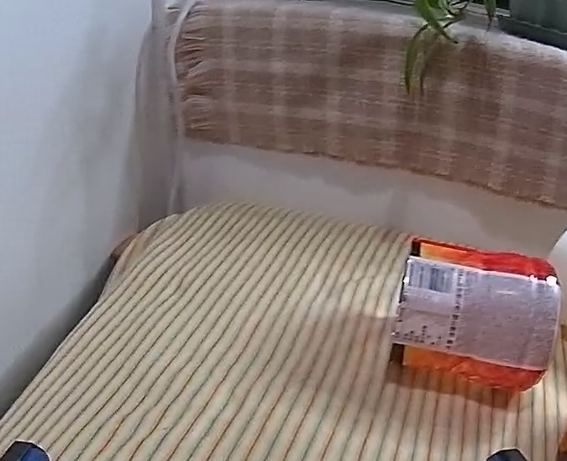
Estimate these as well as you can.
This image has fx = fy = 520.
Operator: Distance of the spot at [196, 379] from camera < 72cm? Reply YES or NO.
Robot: YES
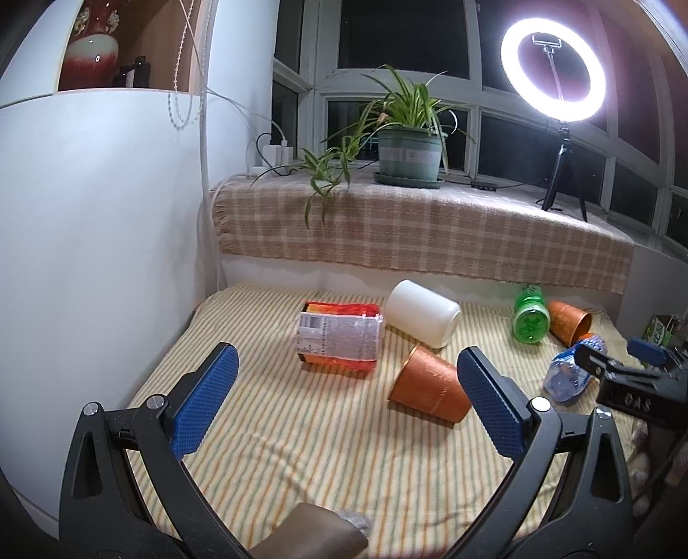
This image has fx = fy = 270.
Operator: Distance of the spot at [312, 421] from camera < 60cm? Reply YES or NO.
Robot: YES
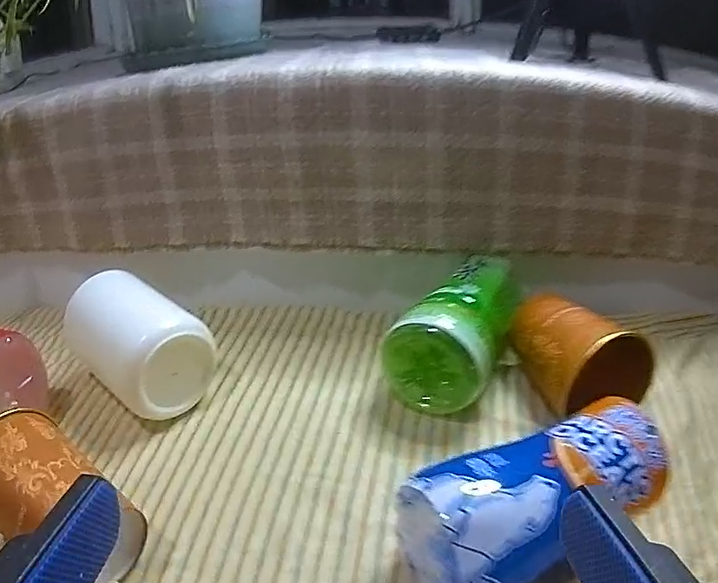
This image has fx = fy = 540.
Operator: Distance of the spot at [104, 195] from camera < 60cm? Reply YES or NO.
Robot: YES
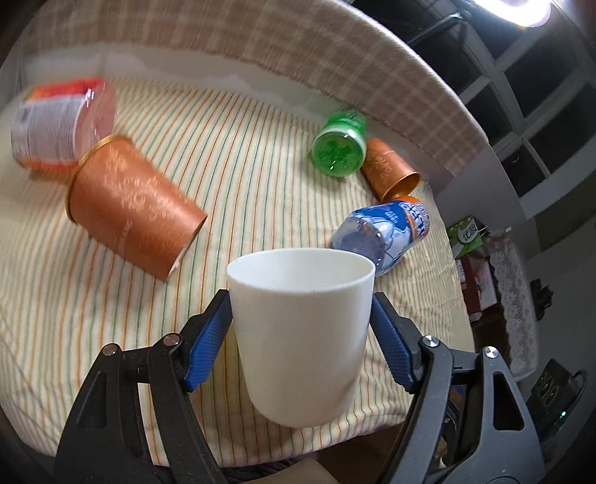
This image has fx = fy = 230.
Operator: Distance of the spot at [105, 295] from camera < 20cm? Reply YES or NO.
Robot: YES
